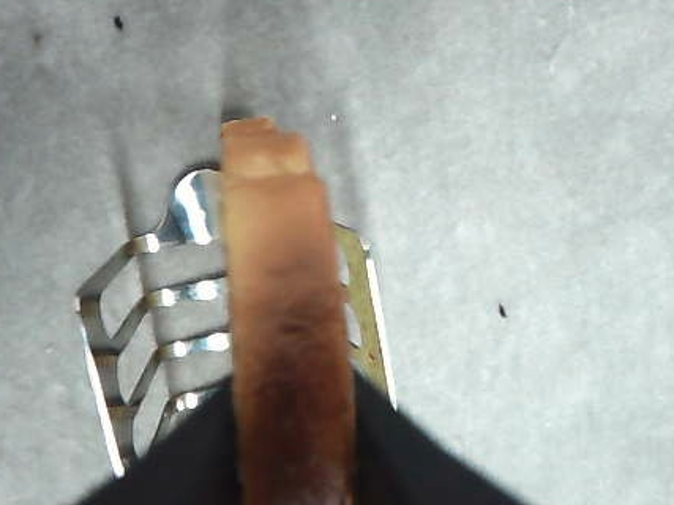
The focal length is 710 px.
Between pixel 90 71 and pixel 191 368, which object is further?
pixel 191 368

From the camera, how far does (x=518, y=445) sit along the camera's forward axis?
0.286 m

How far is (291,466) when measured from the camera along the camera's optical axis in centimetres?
9.7

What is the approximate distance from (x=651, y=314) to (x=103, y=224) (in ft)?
0.689

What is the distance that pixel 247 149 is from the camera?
0.388ft

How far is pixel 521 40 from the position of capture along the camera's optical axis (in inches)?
10.10

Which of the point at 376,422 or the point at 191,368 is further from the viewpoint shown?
the point at 191,368

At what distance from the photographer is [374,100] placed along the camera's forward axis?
24.8 cm

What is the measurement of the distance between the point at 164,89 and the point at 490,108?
0.114 m

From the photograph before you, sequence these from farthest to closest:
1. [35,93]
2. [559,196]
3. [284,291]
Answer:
1. [559,196]
2. [35,93]
3. [284,291]

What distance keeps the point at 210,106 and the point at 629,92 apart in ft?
0.501

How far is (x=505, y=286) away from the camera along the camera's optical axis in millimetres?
273

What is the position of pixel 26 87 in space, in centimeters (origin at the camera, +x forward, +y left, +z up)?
(22.0, 9.8, 5.2)

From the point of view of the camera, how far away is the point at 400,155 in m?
0.254

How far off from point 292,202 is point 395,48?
159 millimetres

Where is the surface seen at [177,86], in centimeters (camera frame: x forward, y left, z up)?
(23.2, 5.2, 5.5)

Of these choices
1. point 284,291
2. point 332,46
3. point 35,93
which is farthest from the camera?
point 332,46

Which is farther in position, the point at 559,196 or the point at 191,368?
the point at 559,196

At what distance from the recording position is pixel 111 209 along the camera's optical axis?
23.3 cm

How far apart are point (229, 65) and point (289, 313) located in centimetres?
15.6

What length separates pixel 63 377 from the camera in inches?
9.42

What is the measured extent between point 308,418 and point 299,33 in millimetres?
170

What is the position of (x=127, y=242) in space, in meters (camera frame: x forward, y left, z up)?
(0.236, 0.070, 0.003)
